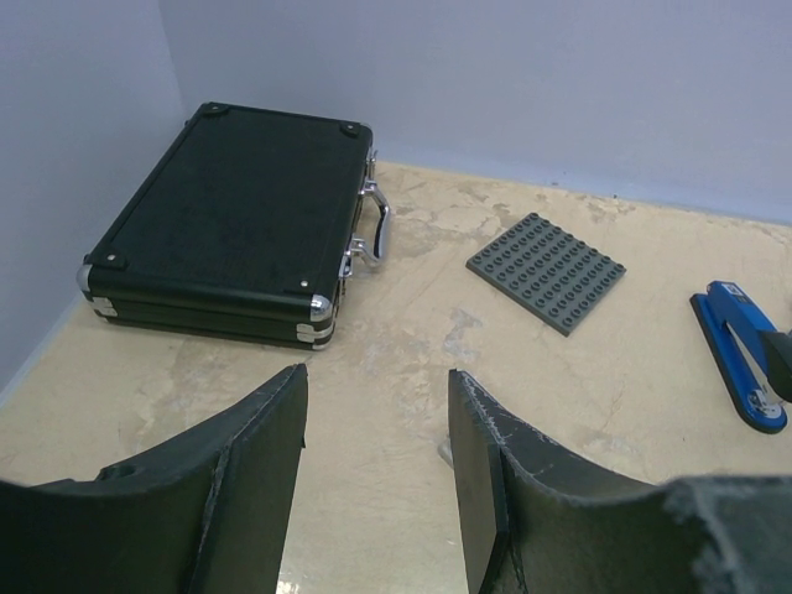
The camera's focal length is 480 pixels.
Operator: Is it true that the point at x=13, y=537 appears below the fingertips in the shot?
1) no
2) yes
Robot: 2
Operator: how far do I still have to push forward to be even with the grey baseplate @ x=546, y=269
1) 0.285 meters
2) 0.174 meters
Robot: 1
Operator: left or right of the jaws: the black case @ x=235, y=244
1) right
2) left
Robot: 2
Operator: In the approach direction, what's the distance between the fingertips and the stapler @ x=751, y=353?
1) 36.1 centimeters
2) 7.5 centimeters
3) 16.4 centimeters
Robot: 3
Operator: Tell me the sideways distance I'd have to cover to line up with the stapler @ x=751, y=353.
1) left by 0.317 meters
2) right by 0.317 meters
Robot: 2
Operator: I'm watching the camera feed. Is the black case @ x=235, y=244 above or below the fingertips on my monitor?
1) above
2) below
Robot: 1
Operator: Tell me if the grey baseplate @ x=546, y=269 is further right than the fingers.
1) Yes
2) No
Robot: 1
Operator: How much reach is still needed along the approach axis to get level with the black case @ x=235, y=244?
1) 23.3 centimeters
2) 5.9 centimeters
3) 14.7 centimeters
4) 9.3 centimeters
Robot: 1
